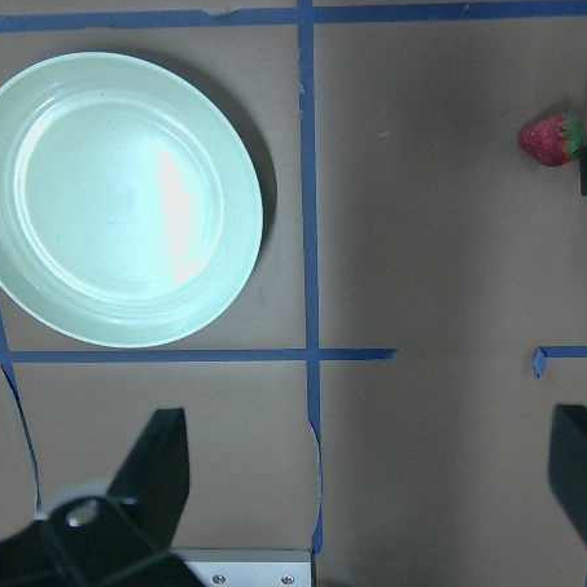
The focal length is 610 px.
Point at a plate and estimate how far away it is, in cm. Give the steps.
Location: (113, 198)
Opposite edges: (112, 53), (112, 346)
Size in the image = 346 − 53 = 293 px
Physical size ≈ 19.9 cm
Distance = focal length × physical size / size in the image = 610 × 19.9 / 293 = 41.4 cm
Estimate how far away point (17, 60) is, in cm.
39.0
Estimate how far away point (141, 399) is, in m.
0.479
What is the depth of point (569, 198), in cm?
41.3
